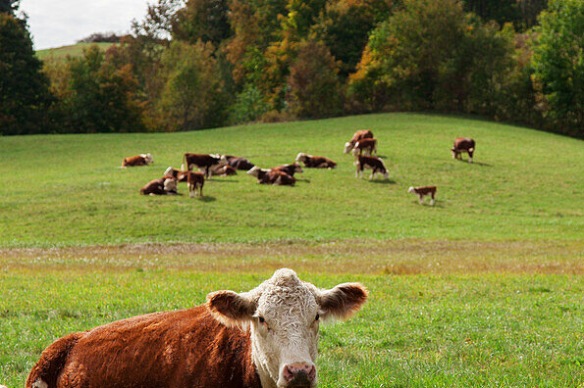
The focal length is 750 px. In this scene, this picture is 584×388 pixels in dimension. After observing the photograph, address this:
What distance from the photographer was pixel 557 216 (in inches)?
1349

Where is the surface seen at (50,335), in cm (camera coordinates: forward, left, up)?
(1135, 348, -206)

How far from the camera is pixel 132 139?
62.3 meters

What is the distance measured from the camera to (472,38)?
236 feet

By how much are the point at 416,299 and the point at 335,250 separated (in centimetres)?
1116

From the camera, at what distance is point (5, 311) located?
1355 centimetres

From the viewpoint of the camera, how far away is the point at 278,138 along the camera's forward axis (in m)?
57.7

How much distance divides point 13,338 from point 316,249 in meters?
15.8

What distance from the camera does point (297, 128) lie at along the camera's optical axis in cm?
6425

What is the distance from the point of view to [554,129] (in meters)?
70.0

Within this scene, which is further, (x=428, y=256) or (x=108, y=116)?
(x=108, y=116)

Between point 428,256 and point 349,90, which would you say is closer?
point 428,256

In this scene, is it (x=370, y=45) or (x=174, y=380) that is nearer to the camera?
(x=174, y=380)

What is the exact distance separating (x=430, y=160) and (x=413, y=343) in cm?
3689

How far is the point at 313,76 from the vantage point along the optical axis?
76.9 meters

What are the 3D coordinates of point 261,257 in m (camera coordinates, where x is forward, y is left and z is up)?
(23.91, 0.93, -2.00)

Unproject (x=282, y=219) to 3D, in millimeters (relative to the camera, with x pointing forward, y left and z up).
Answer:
(32208, 381, -1106)

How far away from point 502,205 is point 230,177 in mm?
14862

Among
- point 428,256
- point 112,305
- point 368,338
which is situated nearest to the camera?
point 368,338

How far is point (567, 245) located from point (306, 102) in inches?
2073

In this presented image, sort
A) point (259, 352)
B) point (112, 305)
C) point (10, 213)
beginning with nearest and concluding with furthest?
point (259, 352)
point (112, 305)
point (10, 213)

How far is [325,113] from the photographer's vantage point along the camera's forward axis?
77386 mm

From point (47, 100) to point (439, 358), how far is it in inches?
2947
